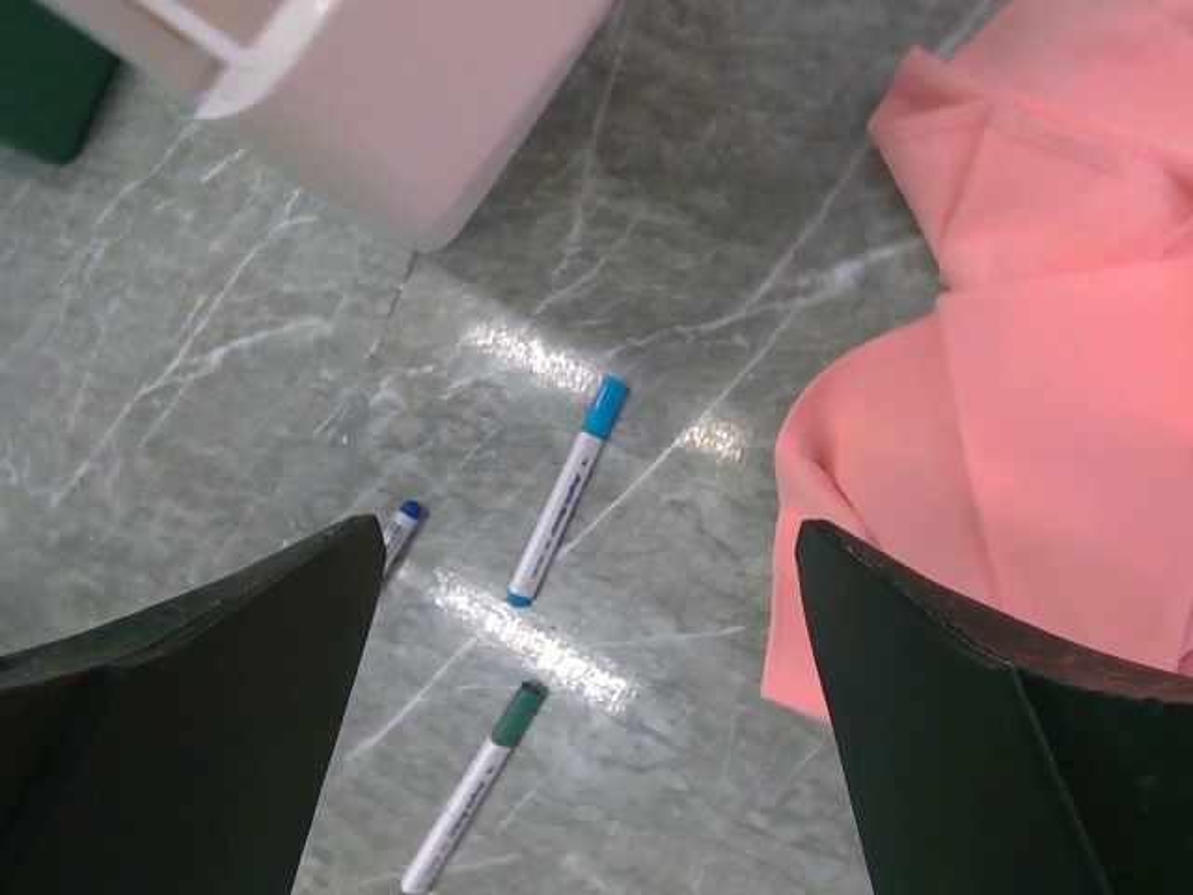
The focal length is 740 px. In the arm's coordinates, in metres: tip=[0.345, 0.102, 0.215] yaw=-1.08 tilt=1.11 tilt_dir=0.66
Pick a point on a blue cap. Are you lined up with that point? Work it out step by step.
Blue cap: at (603, 414)
Going straight down, the gripper lands at: (748, 570)
Error right in the picture: about -0.068 m
Error up in the picture: about 0.077 m
Picture right, in the arm's axes = (cos(yaw), sin(yaw)) = (cos(-1.08), sin(-1.08)) = (0.471, -0.882)
Picture up, in the arm's axes = (-sin(yaw), cos(yaw)) = (0.882, 0.471)
Move = error right * picture right + error up * picture up = -0.068 * (0.471, -0.882) + 0.077 * (0.882, 0.471) = (0.036, 0.096) m
New position = tip + move = (0.345, 0.102) + (0.036, 0.096) = (0.381, 0.198) m
Distance to move = sqrt(0.036^2 + 0.096^2) = 0.103 m
Lined up (within 0.02 m)? 0.103 >= 0.02, so no
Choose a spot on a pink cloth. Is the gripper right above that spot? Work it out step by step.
Pink cloth: at (1003, 442)
Going straight down, the gripper lands at: (748, 570)
Error right in the picture: about 0.102 m
Error up in the picture: about 0.042 m
Picture right, in the arm's axes = (cos(yaw), sin(yaw)) = (cos(-1.08), sin(-1.08)) = (0.471, -0.882)
Picture up, in the arm's axes = (-sin(yaw), cos(yaw)) = (0.882, 0.471)
Move = error right * picture right + error up * picture up = 0.102 * (0.471, -0.882) + 0.042 * (0.882, 0.471) = (0.085, -0.070) m
New position = tip + move = (0.345, 0.102) + (0.085, -0.070) = (0.430, 0.032) m
Distance to move = sqrt(0.085^2 + (-0.070)^2) = 0.110 m
Lined up (within 0.02 m)? 0.110 >= 0.02, so no
